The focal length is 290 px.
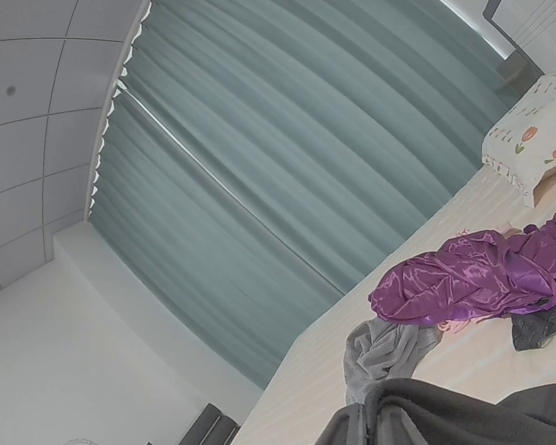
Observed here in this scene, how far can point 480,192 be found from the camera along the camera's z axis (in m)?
0.800

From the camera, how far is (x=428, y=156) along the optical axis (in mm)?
1379

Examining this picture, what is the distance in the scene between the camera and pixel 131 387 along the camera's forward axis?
250.2 centimetres

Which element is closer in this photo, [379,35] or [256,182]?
[379,35]

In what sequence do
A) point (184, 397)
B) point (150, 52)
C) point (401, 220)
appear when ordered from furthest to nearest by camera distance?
point (184, 397)
point (150, 52)
point (401, 220)

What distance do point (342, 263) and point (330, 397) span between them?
1.241m

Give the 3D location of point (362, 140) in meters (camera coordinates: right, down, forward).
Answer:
(0.452, -0.467, 1.535)

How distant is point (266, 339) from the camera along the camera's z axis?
2.441 metres

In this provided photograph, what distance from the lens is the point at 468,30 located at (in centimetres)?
109.8

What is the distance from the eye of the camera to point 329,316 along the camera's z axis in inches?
57.89

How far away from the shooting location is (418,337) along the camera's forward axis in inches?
17.32

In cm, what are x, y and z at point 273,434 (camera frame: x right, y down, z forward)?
(-5.0, 65.8, 77.3)

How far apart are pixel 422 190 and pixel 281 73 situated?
107.0 cm

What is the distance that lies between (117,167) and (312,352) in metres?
2.475

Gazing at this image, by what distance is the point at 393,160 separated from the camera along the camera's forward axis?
1.484 meters

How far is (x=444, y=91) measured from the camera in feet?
4.100

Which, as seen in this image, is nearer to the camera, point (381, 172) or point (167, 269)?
point (381, 172)

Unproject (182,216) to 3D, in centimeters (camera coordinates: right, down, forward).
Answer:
(-78.6, -5.4, 239.9)

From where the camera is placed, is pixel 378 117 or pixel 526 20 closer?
pixel 526 20

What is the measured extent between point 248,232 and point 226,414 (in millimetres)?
1780

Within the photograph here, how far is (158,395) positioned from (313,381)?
8.097ft

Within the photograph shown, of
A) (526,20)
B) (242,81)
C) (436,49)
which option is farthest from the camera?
(242,81)

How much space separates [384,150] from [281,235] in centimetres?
88.7
